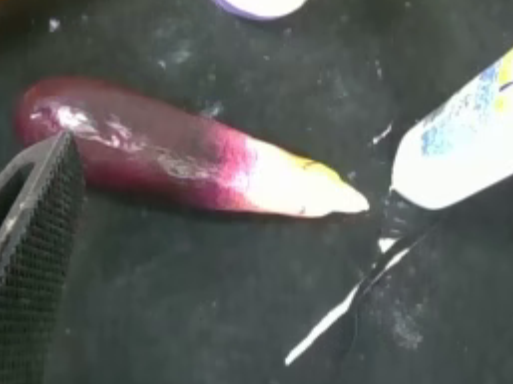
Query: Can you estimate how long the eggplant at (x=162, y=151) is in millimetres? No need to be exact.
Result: 151
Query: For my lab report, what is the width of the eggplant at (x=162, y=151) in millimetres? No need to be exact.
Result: 39
